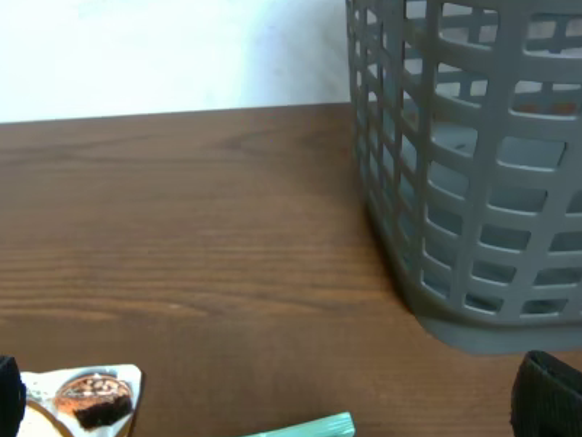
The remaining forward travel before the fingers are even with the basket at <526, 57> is 98 millimetres.
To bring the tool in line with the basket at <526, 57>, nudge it right.
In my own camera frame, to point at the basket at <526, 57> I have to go up.
